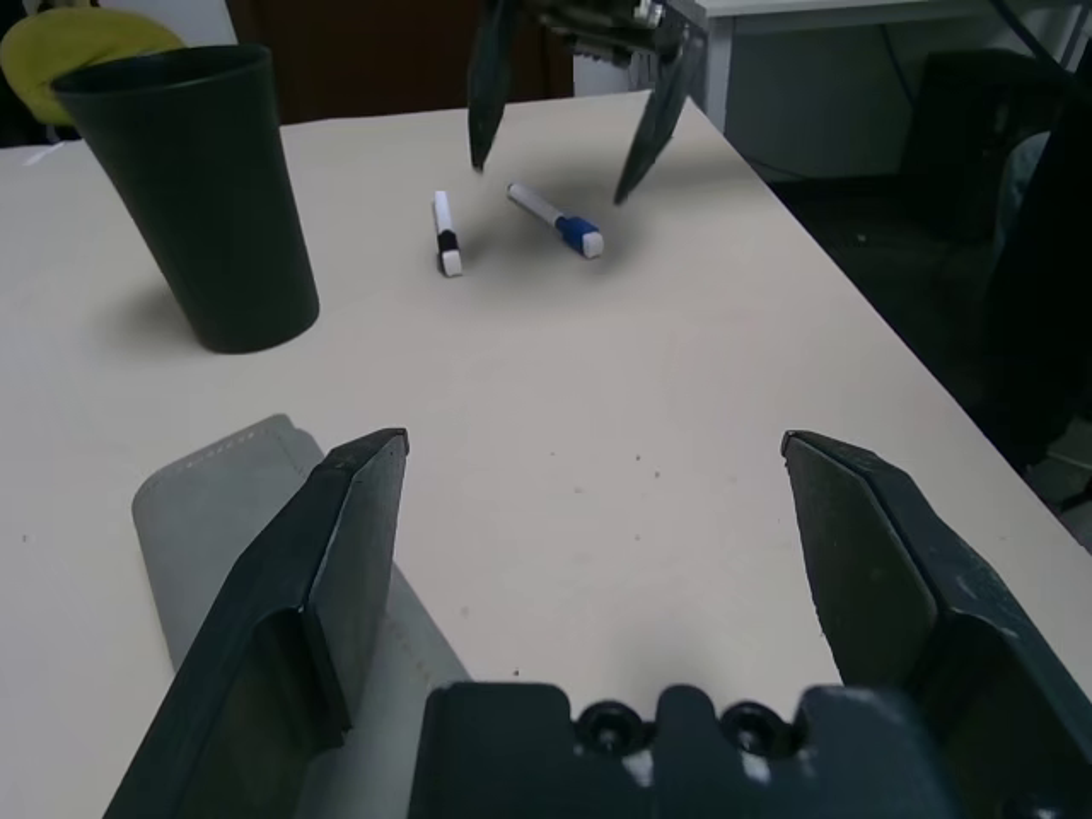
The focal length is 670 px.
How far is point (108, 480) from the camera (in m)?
0.247
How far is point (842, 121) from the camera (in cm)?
219.0
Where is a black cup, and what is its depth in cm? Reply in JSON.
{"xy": [180, 123], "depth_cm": 24.1}
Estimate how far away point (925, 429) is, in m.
0.234
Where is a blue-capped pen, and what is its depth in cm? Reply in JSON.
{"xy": [582, 234], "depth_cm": 35.9}
